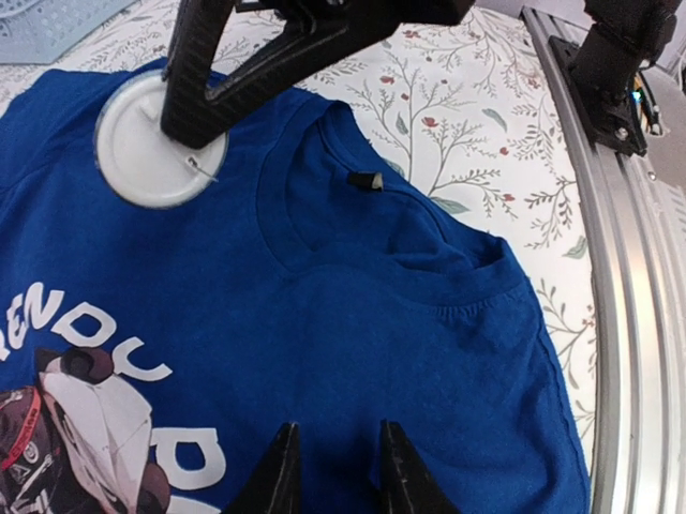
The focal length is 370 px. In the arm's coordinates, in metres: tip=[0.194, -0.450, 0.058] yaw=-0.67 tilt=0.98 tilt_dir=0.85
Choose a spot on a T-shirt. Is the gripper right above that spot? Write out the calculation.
T-shirt: at (298, 295)
Going straight down, the gripper lands at: (333, 439)
Error right in the picture: about -0.016 m
Error up in the picture: about 0.065 m
Picture right, in the arm's axes = (cos(yaw), sin(yaw)) = (cos(-0.67), sin(-0.67)) = (0.784, -0.621)
Picture up, in the arm's axes = (-sin(yaw), cos(yaw)) = (0.621, 0.784)
Move = error right * picture right + error up * picture up = -0.016 * (0.784, -0.621) + 0.065 * (0.621, 0.784) = (0.028, 0.061) m
New position = tip + move = (0.194, -0.450) + (0.028, 0.061) = (0.222, -0.389) m
Length of the move = sqrt(0.028^2 + 0.061^2) = 0.067 m
Lined up (within 0.02 m)? 0.067 >= 0.02, so no
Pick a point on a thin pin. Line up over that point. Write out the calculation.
Thin pin: at (191, 161)
Going straight down, the gripper lands at: (333, 439)
Error right in the picture: about -0.047 m
Error up in the picture: about 0.074 m
Picture right, in the arm's axes = (cos(yaw), sin(yaw)) = (cos(-0.67), sin(-0.67)) = (0.784, -0.621)
Picture up, in the arm's axes = (-sin(yaw), cos(yaw)) = (0.621, 0.784)
Move = error right * picture right + error up * picture up = -0.047 * (0.784, -0.621) + 0.074 * (0.621, 0.784) = (0.009, 0.087) m
New position = tip + move = (0.194, -0.450) + (0.009, 0.087) = (0.203, -0.363) m
Length of the move = sqrt(0.009^2 + 0.087^2) = 0.087 m
Lined up before moving (within 0.02 m)? 0.087 >= 0.02, so no
